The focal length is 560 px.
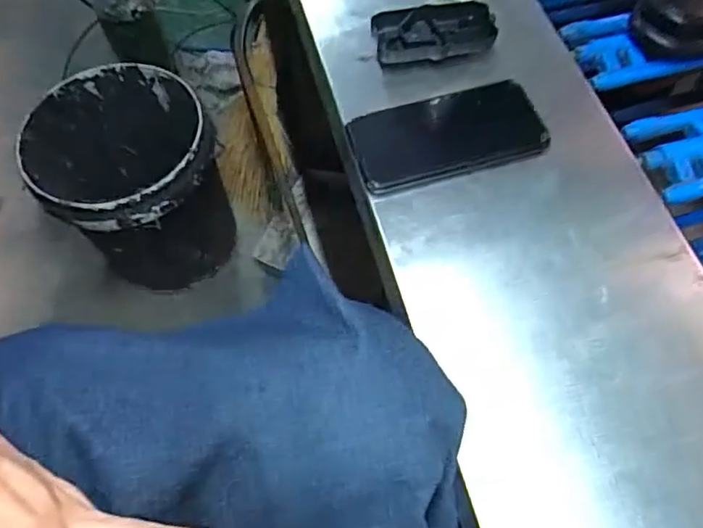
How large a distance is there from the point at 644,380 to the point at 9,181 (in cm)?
136.6

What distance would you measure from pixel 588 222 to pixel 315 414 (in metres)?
0.283

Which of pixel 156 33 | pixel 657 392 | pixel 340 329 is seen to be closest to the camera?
pixel 340 329

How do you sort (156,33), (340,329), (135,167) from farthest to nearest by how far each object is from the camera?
(156,33) > (135,167) > (340,329)

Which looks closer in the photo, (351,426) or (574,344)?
(351,426)

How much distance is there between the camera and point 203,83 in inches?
58.63

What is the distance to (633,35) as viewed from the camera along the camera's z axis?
59.4 centimetres

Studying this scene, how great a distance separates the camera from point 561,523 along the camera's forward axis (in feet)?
1.162

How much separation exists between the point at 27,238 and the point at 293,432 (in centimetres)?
127.8

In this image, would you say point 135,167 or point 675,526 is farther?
point 135,167

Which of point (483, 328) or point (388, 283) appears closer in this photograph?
point (483, 328)

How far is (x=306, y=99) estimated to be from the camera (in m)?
1.308

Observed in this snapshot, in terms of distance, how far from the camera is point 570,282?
43.0 cm

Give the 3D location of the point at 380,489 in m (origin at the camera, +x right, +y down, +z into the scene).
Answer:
(0.016, 0.127, 0.317)

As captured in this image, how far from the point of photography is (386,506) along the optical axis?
323 millimetres

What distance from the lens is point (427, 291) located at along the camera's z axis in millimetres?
426

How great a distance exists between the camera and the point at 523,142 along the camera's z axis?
484mm

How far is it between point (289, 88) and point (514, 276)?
998 millimetres

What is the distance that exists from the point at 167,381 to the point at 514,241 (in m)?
0.277

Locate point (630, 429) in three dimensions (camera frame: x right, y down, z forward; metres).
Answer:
(0.189, 0.112, 0.381)

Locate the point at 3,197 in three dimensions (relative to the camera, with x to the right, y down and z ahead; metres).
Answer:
(-0.807, -0.154, 1.306)

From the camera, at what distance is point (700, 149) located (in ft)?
1.734

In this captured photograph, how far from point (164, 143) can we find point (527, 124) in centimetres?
91.1
